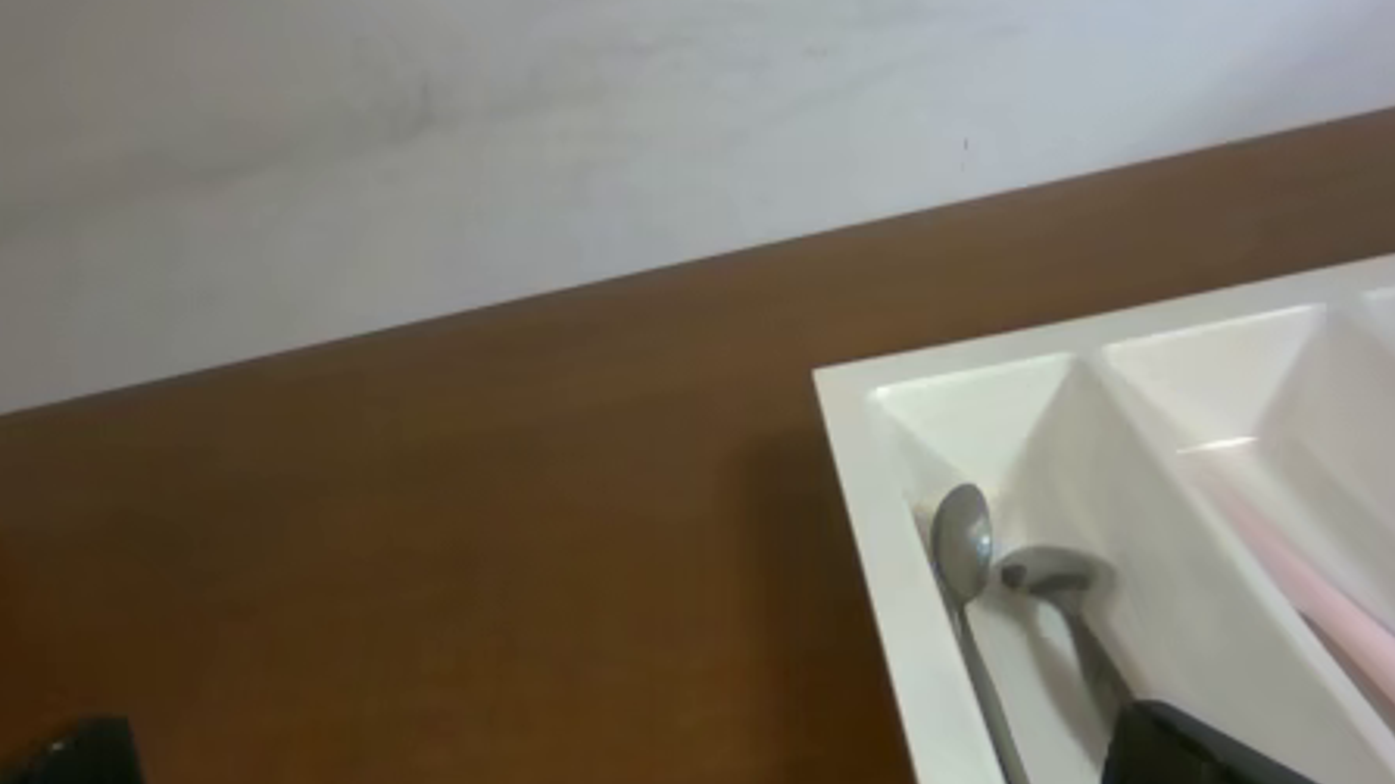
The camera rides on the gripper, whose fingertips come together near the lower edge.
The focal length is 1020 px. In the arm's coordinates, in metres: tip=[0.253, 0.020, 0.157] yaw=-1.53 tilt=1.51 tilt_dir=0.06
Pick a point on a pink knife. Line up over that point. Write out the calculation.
Pink knife: pixel (1393, 679)
Going straight down, the gripper lands: below the image
Error right in the image ≈ 0.167 m
Error up in the image ≈ 0.125 m
Image right, in the arm's axes = (cos(yaw), sin(yaw)) = (cos(-1.53), sin(-1.53)) = (0.041, -0.999)
Image up, in the arm's axes = (-sin(yaw), cos(yaw)) = (0.999, 0.041)
Move = error right * image right + error up * image up = 0.167 * (0.041, -0.999) + 0.125 * (0.999, 0.041) = (0.132, -0.162) m
Target = tip + move = (0.253, 0.020) + (0.132, -0.162) = (0.385, -0.142) m
Distance to move = sqrt(0.132^2 + (-0.162)^2) = 0.209 m
Lined up before the move (within 0.02 m)? 0.209 >= 0.02, so no
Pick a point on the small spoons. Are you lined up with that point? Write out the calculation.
Small spoons: pixel (965, 545)
Going straight down, the gripper lands: below the image
Error right in the image ≈ 0.076 m
Error up in the image ≈ 0.193 m
Image right, in the arm's axes = (cos(yaw), sin(yaw)) = (cos(-1.53), sin(-1.53)) = (0.041, -0.999)
Image up, in the arm's axes = (-sin(yaw), cos(yaw)) = (0.999, 0.041)
Move = error right * image right + error up * image up = 0.076 * (0.041, -0.999) + 0.193 * (0.999, 0.041) = (0.196, -0.068) m
Target = tip + move = (0.253, 0.020) + (0.196, -0.068) = (0.449, -0.048) m
Distance to move = sqrt(0.196^2 + (-0.068)^2) = 0.207 m
Lined up (within 0.02 m)? 0.207 >= 0.02, so no
